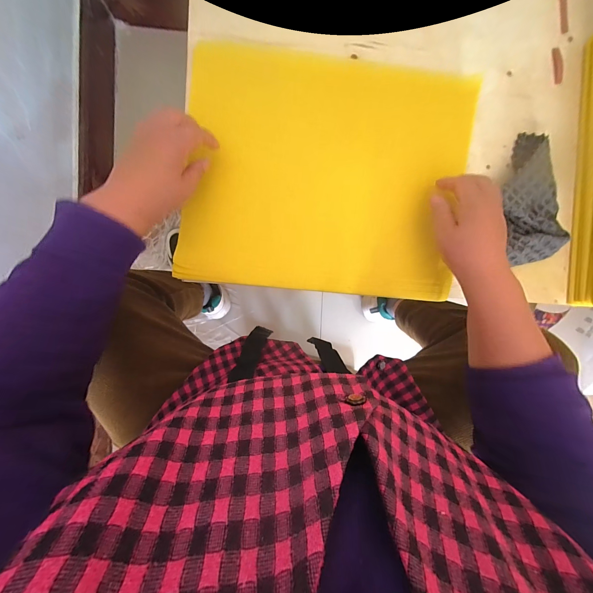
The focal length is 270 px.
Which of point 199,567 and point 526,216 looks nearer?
point 199,567

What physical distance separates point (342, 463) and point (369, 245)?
0.884ft

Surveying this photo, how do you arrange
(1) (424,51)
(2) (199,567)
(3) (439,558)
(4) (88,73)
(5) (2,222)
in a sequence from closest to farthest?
(2) (199,567)
(3) (439,558)
(1) (424,51)
(5) (2,222)
(4) (88,73)

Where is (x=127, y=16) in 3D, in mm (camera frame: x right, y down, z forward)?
(-443, -735, 698)

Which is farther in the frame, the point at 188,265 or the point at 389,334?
the point at 389,334

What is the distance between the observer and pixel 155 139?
25.4 cm

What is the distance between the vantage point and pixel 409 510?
15.2cm

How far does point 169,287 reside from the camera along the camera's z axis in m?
0.453

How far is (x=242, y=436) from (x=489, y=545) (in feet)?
0.493

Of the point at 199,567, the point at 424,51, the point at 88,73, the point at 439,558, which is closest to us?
the point at 199,567

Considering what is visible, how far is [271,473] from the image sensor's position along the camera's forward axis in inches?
6.09

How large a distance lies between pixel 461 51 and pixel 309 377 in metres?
0.482

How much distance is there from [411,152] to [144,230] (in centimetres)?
32.9

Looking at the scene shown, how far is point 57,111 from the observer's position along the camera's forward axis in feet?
1.842

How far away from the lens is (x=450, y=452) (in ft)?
0.667

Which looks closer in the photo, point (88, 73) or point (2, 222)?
point (2, 222)

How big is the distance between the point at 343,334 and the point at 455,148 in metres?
0.555

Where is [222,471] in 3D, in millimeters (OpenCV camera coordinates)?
(-43, 101, 154)

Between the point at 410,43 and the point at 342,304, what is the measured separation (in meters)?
0.570

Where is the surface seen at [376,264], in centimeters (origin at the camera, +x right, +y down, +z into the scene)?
(10.6, -4.3, 35.1)

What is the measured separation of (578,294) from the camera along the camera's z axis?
14.88 inches

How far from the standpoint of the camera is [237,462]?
0.159 m

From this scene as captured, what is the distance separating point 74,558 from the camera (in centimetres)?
10.5
